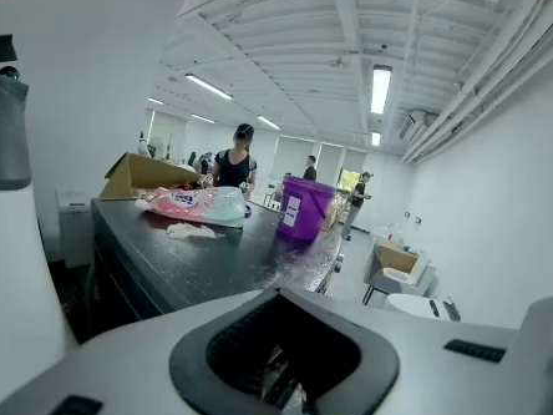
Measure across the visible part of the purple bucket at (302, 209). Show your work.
Physical span ~ 13.2 cm
Edge pixels: (282, 204), (326, 216)
Apparent span = sqrt((326 - 282)**2 + (216 - 204)**2) = 46 px
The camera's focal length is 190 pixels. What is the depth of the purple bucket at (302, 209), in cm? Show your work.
Depth = focal length * physical span / apparent span = 190 * 13.2 / 46 = 54.5 cm
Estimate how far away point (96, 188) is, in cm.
104.3
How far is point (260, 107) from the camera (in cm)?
407.3
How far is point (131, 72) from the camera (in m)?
0.99
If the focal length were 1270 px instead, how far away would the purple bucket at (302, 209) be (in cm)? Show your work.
Depth = focal length * physical span / apparent span = 1270 * 13.2 / 46 = 364.4 cm
